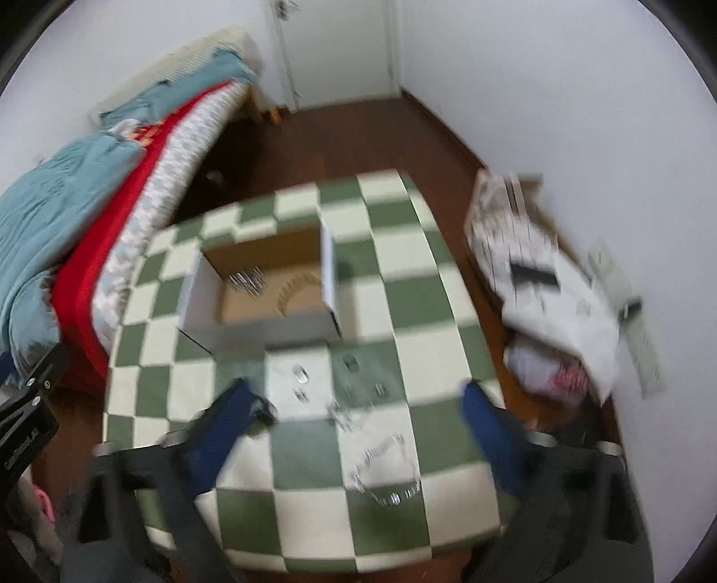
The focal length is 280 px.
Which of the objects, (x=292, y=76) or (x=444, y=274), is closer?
(x=444, y=274)

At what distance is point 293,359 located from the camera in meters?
0.30

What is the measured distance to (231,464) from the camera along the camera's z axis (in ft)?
0.80

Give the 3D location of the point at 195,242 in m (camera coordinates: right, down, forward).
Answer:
(-0.292, -0.113, 0.431)

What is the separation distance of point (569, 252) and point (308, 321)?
2.616ft

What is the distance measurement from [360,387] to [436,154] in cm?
138.2

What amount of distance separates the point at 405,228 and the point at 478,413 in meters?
0.34

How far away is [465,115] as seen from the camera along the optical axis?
106.0 cm

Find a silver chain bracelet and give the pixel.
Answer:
(386, 471)

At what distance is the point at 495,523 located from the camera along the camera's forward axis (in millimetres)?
187

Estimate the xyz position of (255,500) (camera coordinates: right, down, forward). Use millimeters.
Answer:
(-107, 206, 223)

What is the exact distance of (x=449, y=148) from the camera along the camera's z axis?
1294mm

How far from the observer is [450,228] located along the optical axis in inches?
38.45

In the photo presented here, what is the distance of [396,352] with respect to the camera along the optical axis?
0.975 ft

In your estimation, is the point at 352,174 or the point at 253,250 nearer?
the point at 253,250

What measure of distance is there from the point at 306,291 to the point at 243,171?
4.519 ft

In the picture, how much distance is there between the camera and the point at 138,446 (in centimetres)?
25.0

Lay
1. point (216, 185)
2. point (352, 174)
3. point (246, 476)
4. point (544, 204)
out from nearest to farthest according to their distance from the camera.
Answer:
1. point (246, 476)
2. point (544, 204)
3. point (352, 174)
4. point (216, 185)
